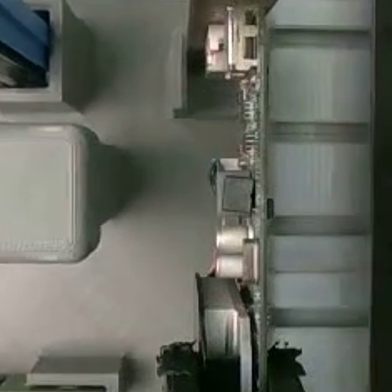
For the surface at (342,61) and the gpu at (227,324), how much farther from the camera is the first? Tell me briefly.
Something like 13.1 cm.
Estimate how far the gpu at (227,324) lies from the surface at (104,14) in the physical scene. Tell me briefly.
Looks like 17.1 cm.
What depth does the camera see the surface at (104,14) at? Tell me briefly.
Maybe 27.3 cm.
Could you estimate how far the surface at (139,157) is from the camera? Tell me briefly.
Approximately 27.5 cm.
